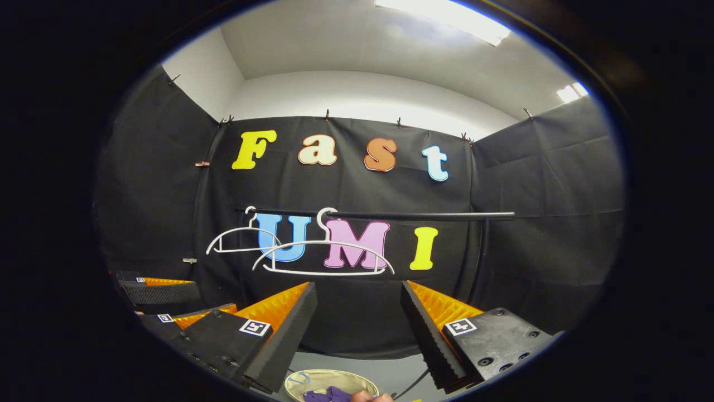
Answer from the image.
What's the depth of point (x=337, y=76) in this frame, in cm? 135.9
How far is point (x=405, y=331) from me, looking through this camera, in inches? 36.1
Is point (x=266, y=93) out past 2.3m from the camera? No
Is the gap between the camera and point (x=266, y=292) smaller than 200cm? Yes
